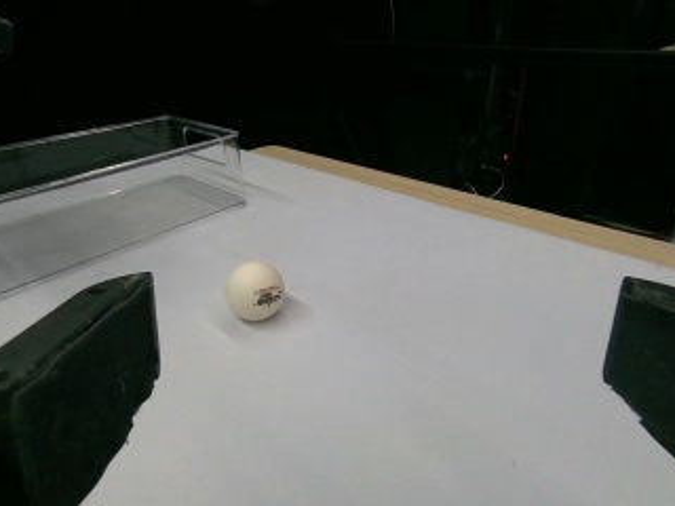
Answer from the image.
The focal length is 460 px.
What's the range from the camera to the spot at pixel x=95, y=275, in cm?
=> Maybe 37.5 cm.
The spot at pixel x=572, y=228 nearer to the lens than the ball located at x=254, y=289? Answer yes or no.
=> no
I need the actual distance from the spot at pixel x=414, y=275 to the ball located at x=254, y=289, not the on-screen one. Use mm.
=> Around 132 mm, point to point.
